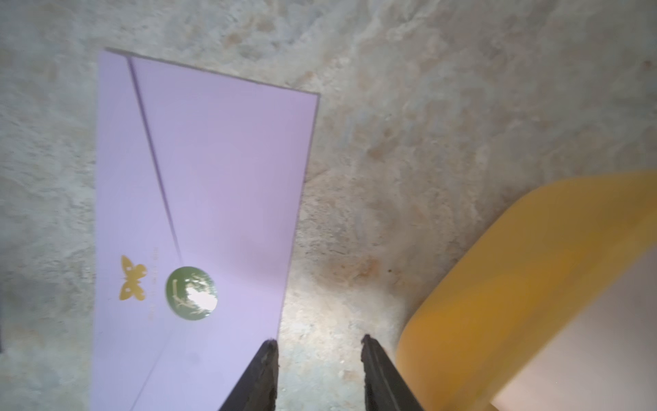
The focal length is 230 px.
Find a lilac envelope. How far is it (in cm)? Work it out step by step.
Location: (204, 139)
Opposite edges: (96, 231), (293, 236)
Apparent span = sqrt((293 - 96)**2 + (236 - 231)**2) = 197 px
Real span ~ 11.3 cm
Depth = focal length * real span / apparent span = 230 * 11.3 / 197 = 13.2 cm
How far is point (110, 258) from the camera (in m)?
0.133
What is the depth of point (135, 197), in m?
0.128
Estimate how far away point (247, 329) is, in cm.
13.7
